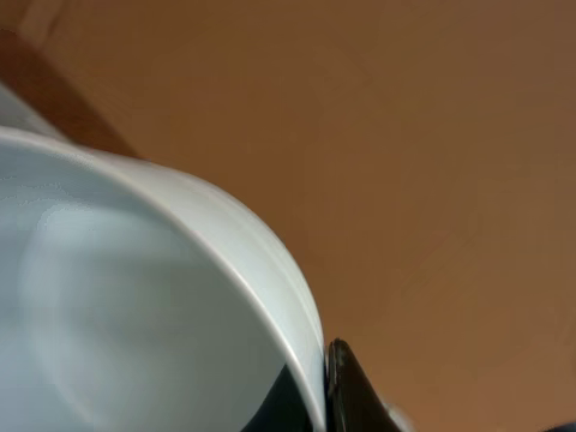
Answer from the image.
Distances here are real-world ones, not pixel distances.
The estimated distance from pixel column 153, row 292 to pixel column 29, row 335 is 3.3 cm.
Between pixel column 37, row 399 and pixel column 341, row 382, the greater distance from the camera belongs to pixel column 37, row 399.
Pixel column 29, row 335 has a depth from the camera of 11.4 cm.
Taking depth into account, pixel column 28, row 316 and pixel column 37, row 399 are 2.3 cm apart.
From the look of it, pixel column 119, row 281 is 12.2 cm from the camera.
The Euclidean distance from pixel column 18, row 309 to pixel column 119, row 281 measures 2.6 cm.
